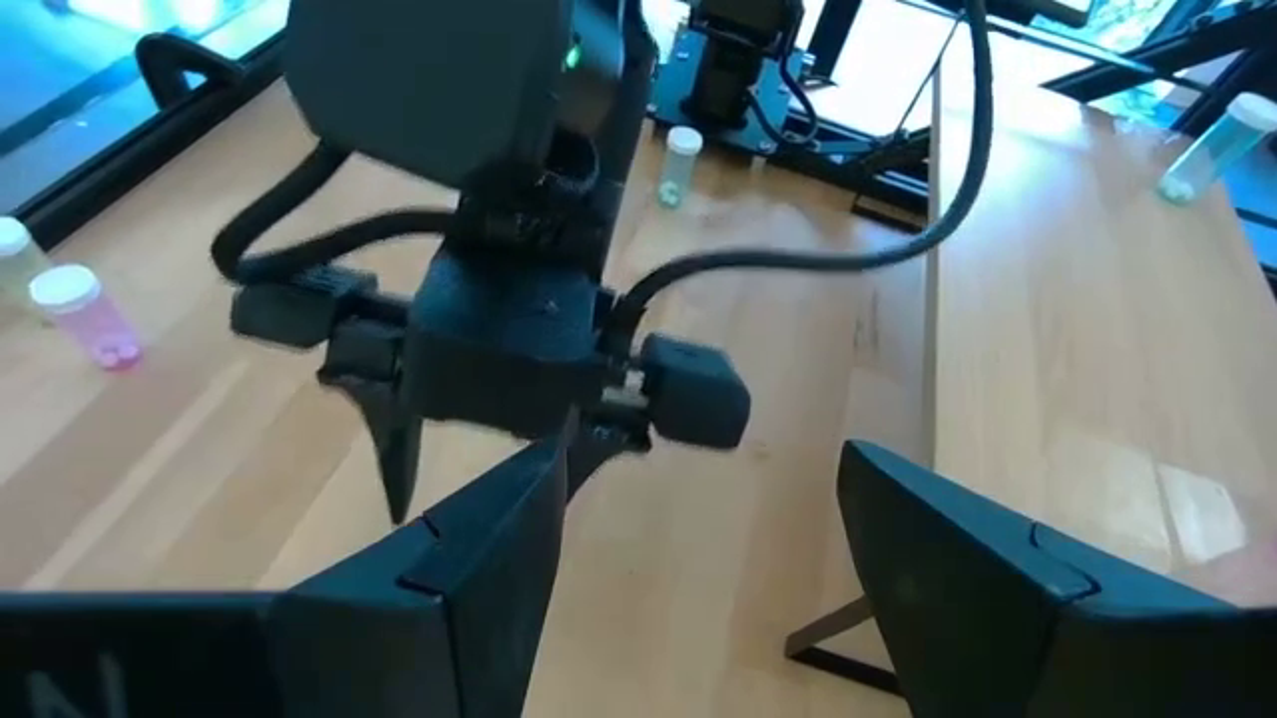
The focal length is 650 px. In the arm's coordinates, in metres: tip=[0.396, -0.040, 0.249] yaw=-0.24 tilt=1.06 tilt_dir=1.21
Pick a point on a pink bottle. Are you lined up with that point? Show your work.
Pink bottle: pixel (64, 288)
Where the gripper would land, going straight down: below the picture
Gap right in the picture: about -0.276 m
Gap up in the picture: about 0.185 m
Picture right, in the arm's axes = (cos(yaw), sin(yaw)) = (cos(-0.24), sin(-0.24)) = (0.971, -0.238)
Picture up, in the arm's axes = (-sin(yaw), cos(yaw)) = (0.238, 0.971)
Move = gap right * picture right + gap up * picture up = -0.276 * (0.971, -0.238) + 0.185 * (0.238, 0.971) = (-0.224, 0.245) m
New position = tip + move = (0.396, -0.040) + (-0.224, 0.245) = (0.172, 0.205) m
Length of the move = sqrt((-0.224)^2 + 0.245^2) = 0.332 m
Lined up (within 0.02 m)? 0.332 >= 0.02, so no
